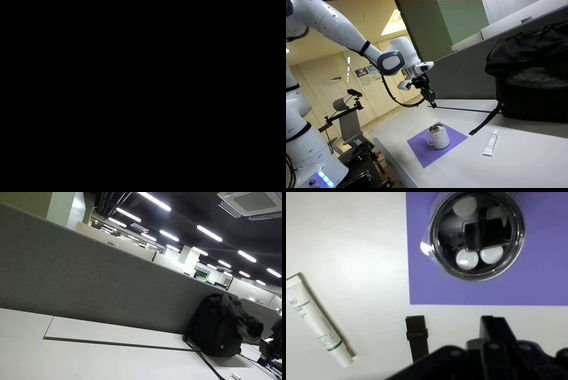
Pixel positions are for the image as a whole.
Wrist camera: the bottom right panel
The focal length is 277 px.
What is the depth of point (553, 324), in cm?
40.7
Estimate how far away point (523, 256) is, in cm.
35.7
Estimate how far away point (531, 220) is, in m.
0.34
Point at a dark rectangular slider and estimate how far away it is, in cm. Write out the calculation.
Position in the image: (490, 234)
Edges: (464, 239), (504, 228)
Size in the image = sqrt((504 - 464)**2 + (239 - 228)**2) = 41 px
Real size ~ 3.6 cm
Distance from the camera = focal length * real size / size in the image = 277 * 3.6 / 41 = 24.3 cm
